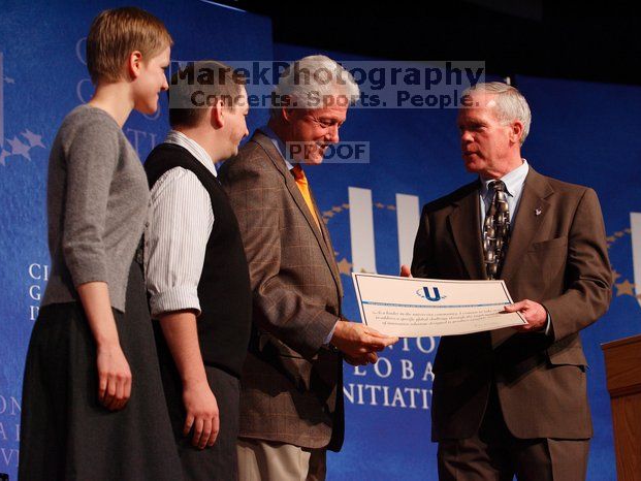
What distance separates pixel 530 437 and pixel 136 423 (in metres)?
1.88

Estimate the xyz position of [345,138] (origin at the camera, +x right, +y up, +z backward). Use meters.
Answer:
(0.12, 0.49, -9.41)

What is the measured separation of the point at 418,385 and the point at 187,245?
511 centimetres

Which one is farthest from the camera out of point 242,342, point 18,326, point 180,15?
point 180,15

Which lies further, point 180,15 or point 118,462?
point 180,15

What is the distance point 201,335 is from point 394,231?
522 cm

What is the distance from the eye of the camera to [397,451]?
8.90 meters

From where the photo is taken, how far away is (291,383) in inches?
201

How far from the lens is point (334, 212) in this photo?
29.9ft

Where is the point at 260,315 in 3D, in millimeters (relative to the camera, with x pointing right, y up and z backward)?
(-151, -189, -4969)

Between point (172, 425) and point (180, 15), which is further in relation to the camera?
point (180, 15)

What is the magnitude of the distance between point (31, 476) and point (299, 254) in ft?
5.89

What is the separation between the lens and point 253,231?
510 centimetres

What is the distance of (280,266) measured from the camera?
5.18m

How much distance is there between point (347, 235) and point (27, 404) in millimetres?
5649

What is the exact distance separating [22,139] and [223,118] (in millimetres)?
2803

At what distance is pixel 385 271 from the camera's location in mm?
9263

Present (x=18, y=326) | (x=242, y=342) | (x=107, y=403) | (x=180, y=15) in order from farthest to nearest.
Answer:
(x=180, y=15), (x=18, y=326), (x=242, y=342), (x=107, y=403)

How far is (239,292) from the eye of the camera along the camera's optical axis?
432 cm

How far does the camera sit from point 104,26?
400cm

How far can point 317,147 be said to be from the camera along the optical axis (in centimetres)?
563

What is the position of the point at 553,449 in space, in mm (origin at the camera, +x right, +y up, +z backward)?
(628, -563, -5284)

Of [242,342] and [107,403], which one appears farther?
[242,342]
